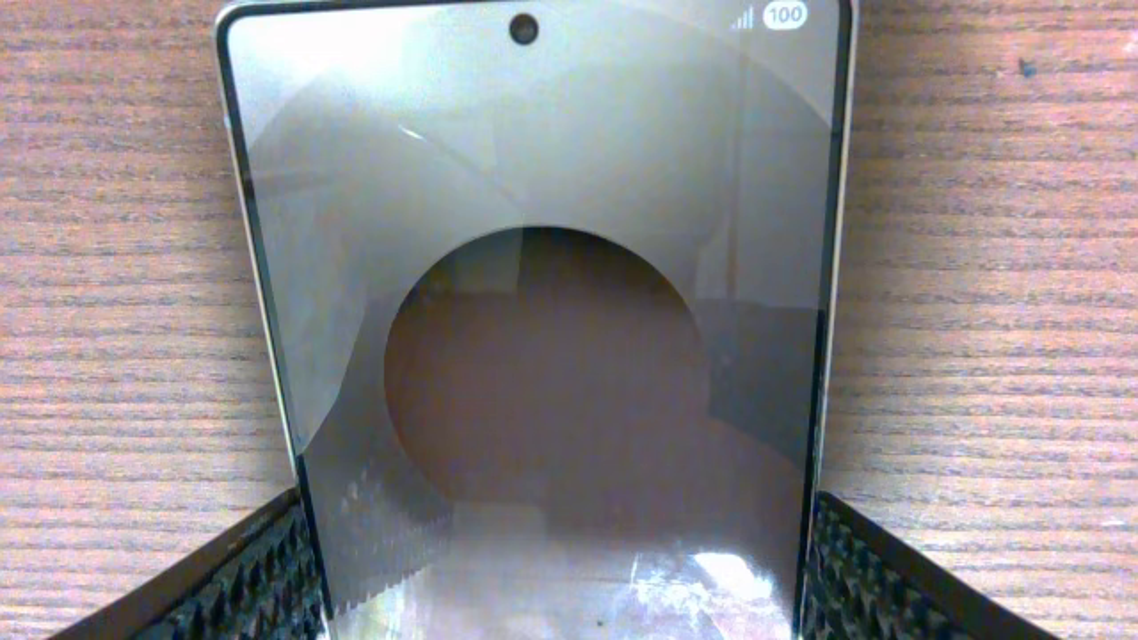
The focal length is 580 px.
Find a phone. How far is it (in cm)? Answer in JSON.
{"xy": [539, 171], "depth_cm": 7.2}
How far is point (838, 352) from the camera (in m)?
0.09
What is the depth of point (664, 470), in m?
0.08
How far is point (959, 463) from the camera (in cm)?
9.3
